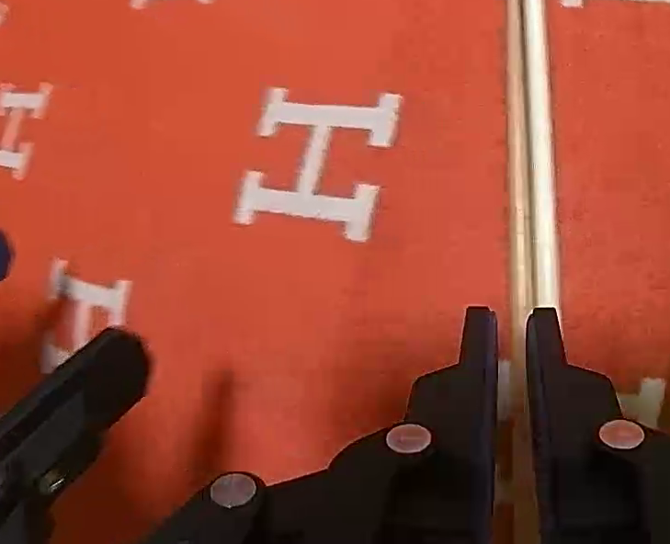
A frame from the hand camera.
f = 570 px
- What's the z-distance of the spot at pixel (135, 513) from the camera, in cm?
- 20.7 centimeters
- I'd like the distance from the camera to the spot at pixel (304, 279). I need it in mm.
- 181 millimeters
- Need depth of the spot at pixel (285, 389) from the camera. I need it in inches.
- 7.1 inches
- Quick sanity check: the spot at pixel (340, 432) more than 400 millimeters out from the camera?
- no
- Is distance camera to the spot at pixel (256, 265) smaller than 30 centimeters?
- yes
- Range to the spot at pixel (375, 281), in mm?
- 171 millimeters
